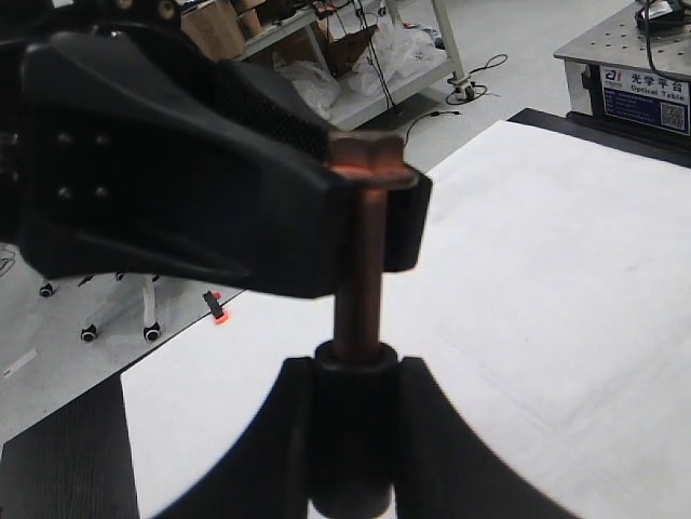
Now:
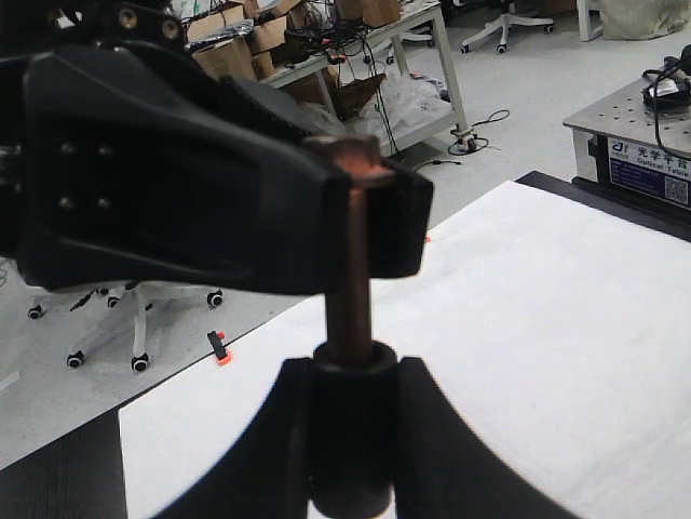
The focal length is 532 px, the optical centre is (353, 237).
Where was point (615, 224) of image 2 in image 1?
[610, 155]
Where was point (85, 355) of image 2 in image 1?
[98, 328]
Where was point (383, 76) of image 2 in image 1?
[375, 27]
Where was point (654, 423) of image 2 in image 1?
[650, 349]
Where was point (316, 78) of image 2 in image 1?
[306, 34]
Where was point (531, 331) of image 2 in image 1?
[525, 268]
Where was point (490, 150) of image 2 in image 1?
[489, 97]
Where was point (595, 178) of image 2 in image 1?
[589, 111]
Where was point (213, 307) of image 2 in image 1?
hidden
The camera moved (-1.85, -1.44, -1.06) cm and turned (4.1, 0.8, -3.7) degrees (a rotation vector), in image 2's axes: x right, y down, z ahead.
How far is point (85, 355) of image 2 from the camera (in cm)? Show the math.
Same point in image 1: (98, 328)
Lens distortion: small
Without the rotation = (98, 328) rotated by (-4.1, -0.8, 3.7) degrees = (78, 351)
Shift in x = 78 - 85 = -7 px, too small to triangulate
Depth by eye: about 199.1 cm
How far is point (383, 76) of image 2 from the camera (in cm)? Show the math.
Same point in image 1: (375, 27)
Lens distortion: small
Without the rotation = (375, 27) rotated by (-4.1, -0.8, 3.7) degrees = (379, 72)
Shift in x = 379 - 383 = -4 px, too small to triangulate
Depth by eye: about 247.2 cm
